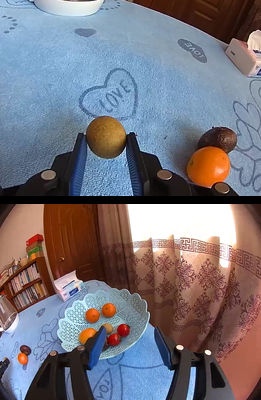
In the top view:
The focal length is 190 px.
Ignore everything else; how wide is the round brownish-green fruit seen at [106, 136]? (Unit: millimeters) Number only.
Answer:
26
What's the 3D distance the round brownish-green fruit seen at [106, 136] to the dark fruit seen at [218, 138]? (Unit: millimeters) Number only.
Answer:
112
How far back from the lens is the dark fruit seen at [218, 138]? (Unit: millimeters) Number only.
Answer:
151
